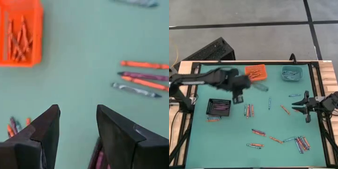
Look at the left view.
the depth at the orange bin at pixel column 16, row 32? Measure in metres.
approximately 0.353 m
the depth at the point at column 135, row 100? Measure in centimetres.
approximately 32.6 cm
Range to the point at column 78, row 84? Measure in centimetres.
approximately 34.3 cm
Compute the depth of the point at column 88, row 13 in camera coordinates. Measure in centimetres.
approximately 33.3 cm
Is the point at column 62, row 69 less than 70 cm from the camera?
yes
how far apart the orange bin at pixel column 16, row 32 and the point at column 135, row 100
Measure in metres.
approximately 0.314 m
